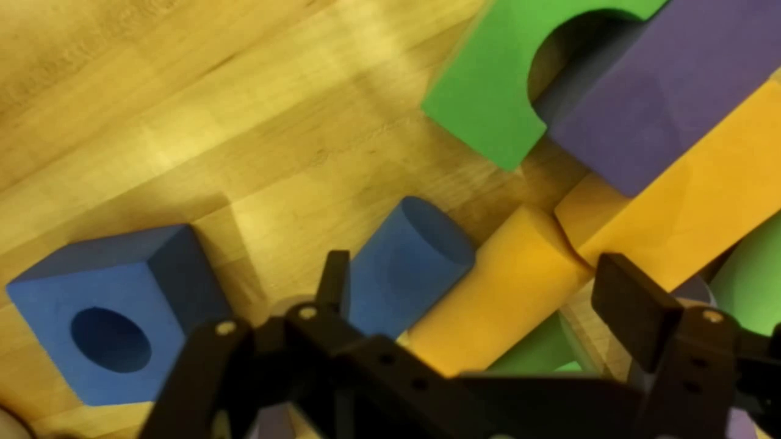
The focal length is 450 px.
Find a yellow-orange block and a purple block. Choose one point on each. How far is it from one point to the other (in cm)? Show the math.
Yellow-orange block: at (521, 281), depth: about 16.3 cm
Purple block: at (638, 98), depth: about 13.1 cm
Gap in the image plane: about 6.3 cm
Depth gap = 16.3 - 13.1 = 3.2 cm
Distance = sqrt(gap in the image plane^2 + depth gap^2) = sqrt(6.3^2 + 3.2^2) = 7.1 cm
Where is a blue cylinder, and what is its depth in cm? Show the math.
Position in the image: (413, 260)
Edge pixels: (368, 240), (434, 303)
Size in the image = sqrt((434 - 368)^2 + (303 - 240)^2) = 91 px
True size: about 3.6 cm
Depth = focal length * true size / size in the image = 450 * 3.6 / 91 = 17.8 cm
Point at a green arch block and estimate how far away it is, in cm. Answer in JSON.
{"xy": [476, 102], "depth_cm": 13.9}
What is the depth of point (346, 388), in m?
0.091
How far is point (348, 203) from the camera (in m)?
0.206
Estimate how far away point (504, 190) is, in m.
0.195
